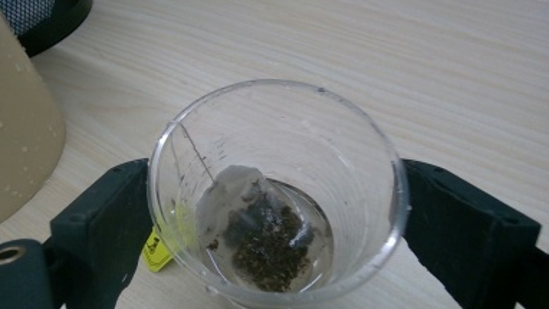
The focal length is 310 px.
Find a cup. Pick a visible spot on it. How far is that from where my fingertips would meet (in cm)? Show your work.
Where the fingertips would meet: at (268, 171), depth ≈ 11.2 cm
Cup: at (275, 132), depth ≈ 10.8 cm
Forward = object depth − fingertip depth = 10.8 − 11.2 = -0.4 cm
Right of the fingertips ≈ 0.2 cm
Down from the fingertips ≈ -1.4 cm
Total distance = √(forward² + right² + down²) = √((-0.4)² + 0.2² + (-1.4)²) = 1.5 cm
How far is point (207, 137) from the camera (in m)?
0.100
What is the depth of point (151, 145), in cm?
21.0
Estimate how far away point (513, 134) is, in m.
0.215
